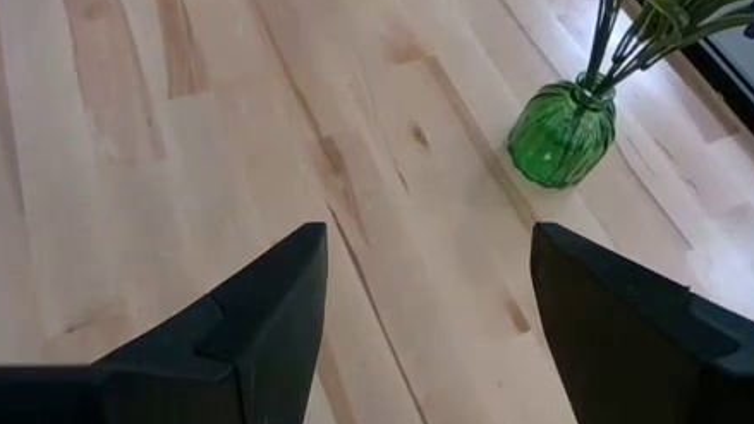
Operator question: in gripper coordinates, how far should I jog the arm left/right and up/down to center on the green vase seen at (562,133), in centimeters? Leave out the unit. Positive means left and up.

-10.4, -6.1

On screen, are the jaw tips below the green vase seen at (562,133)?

yes

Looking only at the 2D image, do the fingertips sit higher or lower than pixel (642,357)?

higher

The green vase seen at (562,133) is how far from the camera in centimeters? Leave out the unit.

37.3

